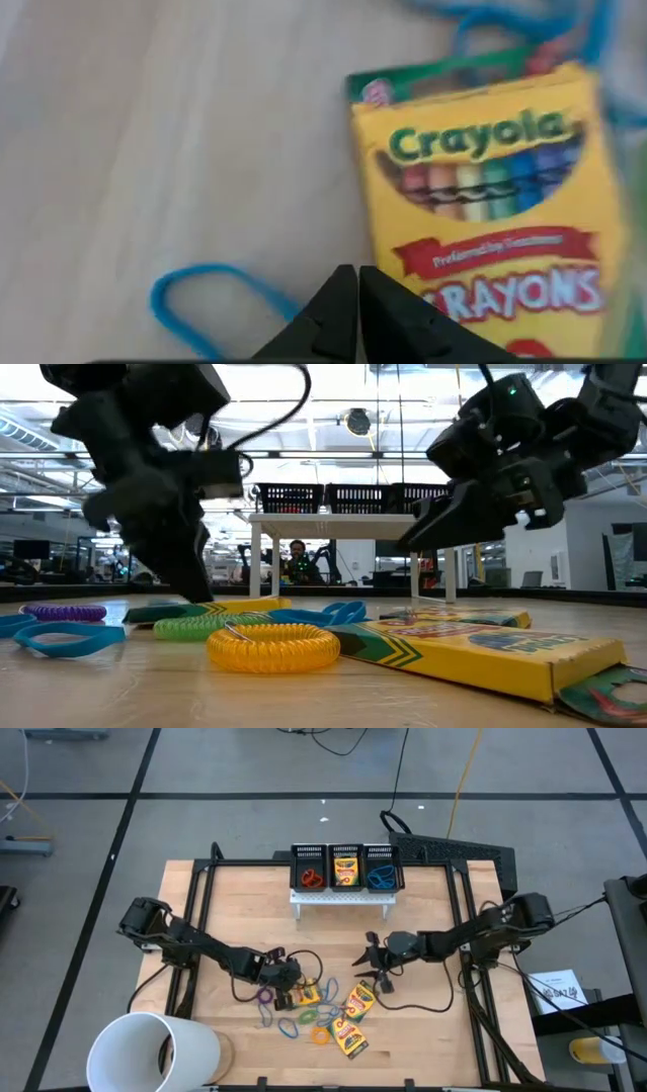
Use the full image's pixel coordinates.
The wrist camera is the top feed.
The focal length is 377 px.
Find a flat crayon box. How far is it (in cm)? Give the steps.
Pixel: (496, 220)
Opposite edges: (371, 232), (618, 206)
Size in the image = √((618 - 371)² + (232 - 206)²) = 248 px
True size ≈ 7.1 cm
Distance = focal length × true size / size in the image = 377 × 7.1 / 248 = 10.8 cm
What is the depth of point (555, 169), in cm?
10.5
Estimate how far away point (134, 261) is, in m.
0.12
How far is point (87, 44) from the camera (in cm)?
13.1
